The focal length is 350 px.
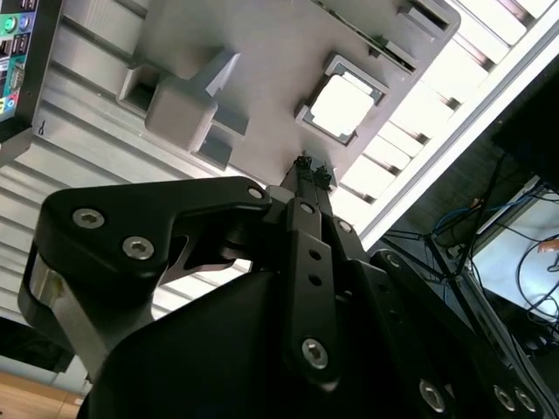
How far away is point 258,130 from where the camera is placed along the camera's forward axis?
32.1cm

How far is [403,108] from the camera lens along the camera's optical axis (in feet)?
1.031

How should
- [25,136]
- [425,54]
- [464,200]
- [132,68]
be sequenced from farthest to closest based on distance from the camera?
1. [464,200]
2. [25,136]
3. [425,54]
4. [132,68]

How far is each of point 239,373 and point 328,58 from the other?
27.6cm

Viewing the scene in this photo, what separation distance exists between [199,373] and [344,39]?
282mm

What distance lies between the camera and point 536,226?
1.232m

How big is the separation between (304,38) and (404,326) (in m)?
0.257

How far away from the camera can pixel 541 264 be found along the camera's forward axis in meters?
1.333

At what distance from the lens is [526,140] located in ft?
3.605

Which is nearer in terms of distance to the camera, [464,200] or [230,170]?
[230,170]

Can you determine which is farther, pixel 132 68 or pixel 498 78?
pixel 498 78

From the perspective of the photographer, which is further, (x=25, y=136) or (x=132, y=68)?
(x=25, y=136)

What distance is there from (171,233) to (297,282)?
3.6 cm

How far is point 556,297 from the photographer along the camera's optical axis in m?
1.429

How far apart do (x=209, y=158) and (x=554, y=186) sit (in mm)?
1063

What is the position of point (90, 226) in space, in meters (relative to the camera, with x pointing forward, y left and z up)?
(0.074, 0.040, -0.004)

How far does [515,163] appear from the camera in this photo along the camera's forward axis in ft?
4.075

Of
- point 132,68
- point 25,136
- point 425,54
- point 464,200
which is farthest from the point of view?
point 464,200

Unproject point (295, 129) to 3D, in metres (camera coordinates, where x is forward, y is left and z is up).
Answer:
(0.319, -0.016, 0.072)

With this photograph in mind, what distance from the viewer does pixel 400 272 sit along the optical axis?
0.111m

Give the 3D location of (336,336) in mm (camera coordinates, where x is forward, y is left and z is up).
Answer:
(70, -12, -26)

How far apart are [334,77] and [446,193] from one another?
48.56 inches

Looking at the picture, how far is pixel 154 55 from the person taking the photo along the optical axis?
0.288 meters
